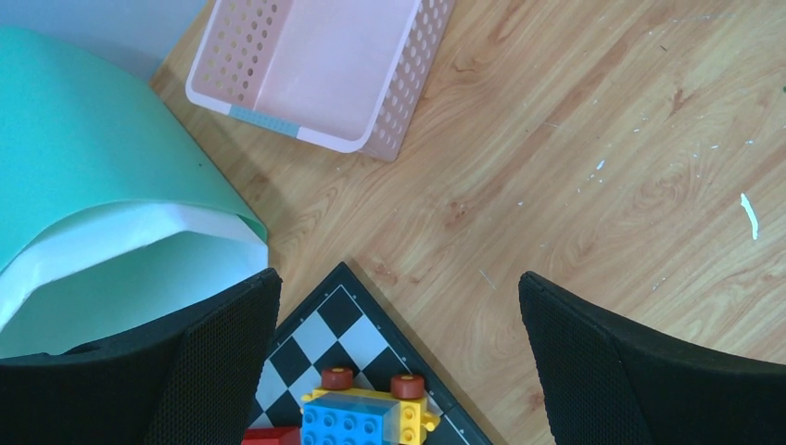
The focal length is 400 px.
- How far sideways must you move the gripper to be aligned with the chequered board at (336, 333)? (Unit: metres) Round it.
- Best guess: 0.06 meters to the left.
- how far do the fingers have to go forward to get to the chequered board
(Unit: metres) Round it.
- Close to 0.08 meters.
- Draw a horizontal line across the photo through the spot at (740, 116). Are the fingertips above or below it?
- The fingertips appear below the spot at (740, 116) in the photo.
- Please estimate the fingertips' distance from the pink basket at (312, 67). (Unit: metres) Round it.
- I'd put it at 0.36 meters.
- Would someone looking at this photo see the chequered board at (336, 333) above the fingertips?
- No.
